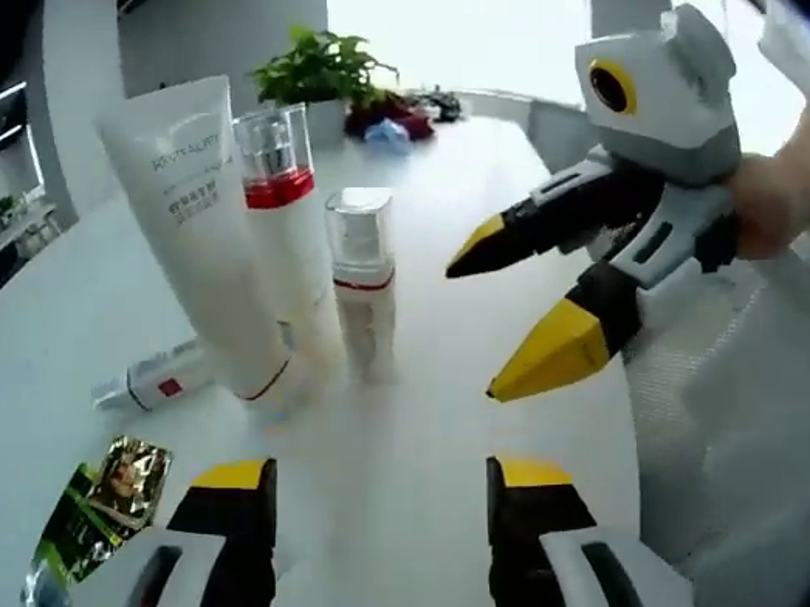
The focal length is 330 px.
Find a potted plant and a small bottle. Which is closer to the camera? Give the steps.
Potted plant: pixel (324, 72), depth ≈ 64.0 cm
Small bottle: pixel (358, 211), depth ≈ 13.7 cm
Depths: 13.7 < 64.0
Closer: small bottle
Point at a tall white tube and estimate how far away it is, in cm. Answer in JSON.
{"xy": [169, 141], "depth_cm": 8.4}
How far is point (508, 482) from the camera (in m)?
0.08
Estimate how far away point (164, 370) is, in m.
0.19
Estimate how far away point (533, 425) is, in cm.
18.1
